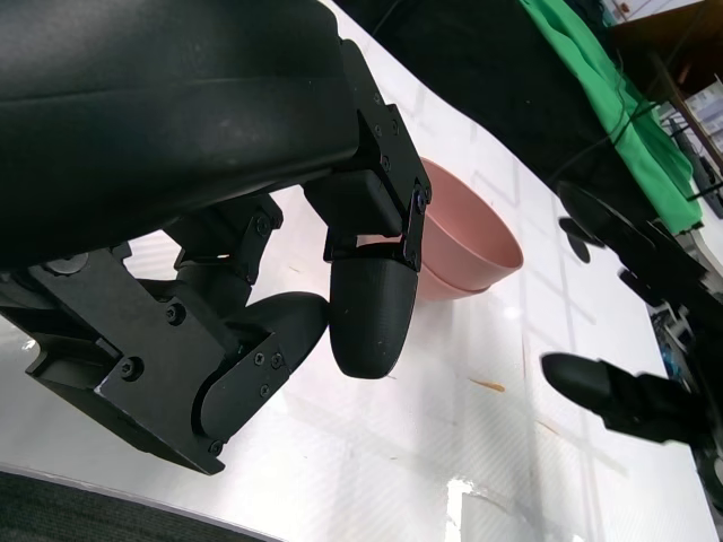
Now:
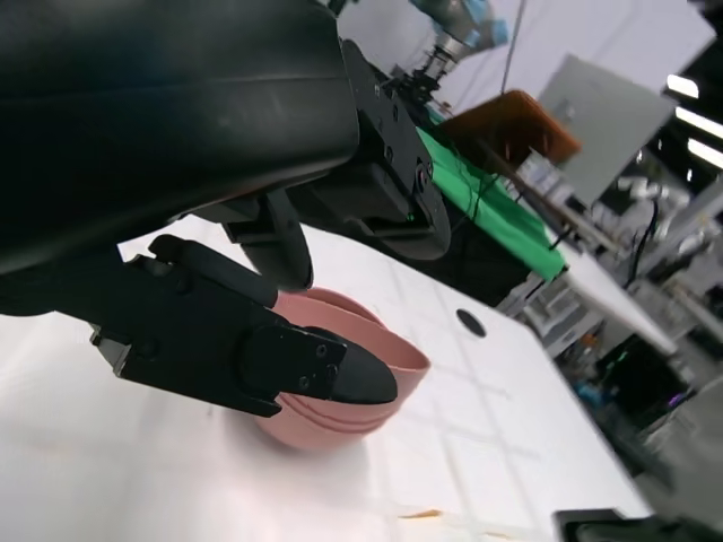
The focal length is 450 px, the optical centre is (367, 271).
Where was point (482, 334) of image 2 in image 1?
[586, 260]
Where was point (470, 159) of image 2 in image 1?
[633, 77]
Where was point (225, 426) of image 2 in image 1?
hidden
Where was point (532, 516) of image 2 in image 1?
[583, 426]
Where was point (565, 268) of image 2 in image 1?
[698, 225]
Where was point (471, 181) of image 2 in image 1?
[627, 101]
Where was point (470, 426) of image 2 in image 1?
[550, 333]
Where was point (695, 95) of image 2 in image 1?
out of view
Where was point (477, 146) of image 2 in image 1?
[648, 62]
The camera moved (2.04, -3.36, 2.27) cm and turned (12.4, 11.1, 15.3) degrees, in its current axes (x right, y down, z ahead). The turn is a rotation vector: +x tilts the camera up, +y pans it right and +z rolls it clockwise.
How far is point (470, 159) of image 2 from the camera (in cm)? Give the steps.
Same point in image 1: (633, 77)
Lens distortion: small
Corrected for the turn = (633, 77) rotated by (-12.4, -11.1, -15.3) degrees = (474, 151)
Shift in y = 151 - 159 = -8 px, too small to triangulate
Depth ≈ 117.4 cm
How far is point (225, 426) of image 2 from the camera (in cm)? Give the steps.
Same point in image 1: hidden, so can't triangulate
Depth ≈ 29.9 cm
